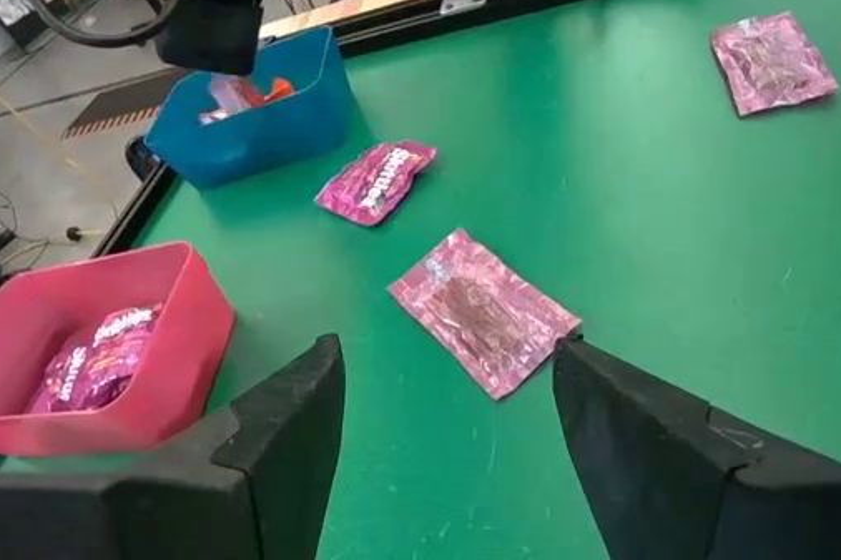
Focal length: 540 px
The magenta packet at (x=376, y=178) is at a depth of 42.6 cm.
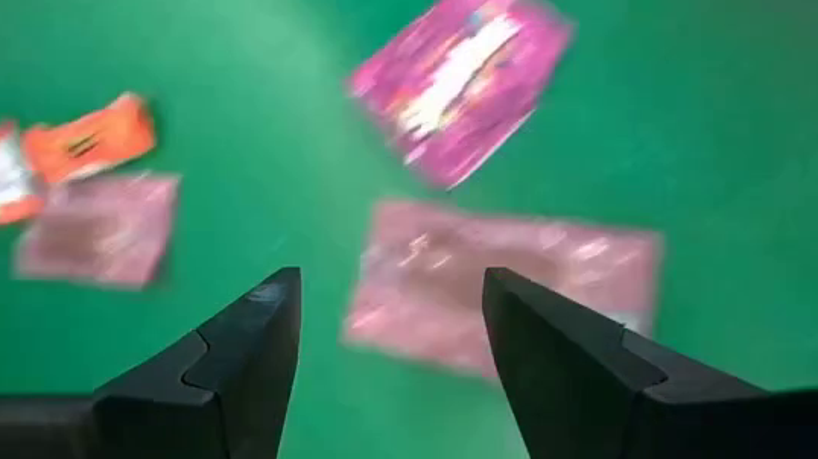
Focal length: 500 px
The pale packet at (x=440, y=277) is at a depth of 20.3 cm.
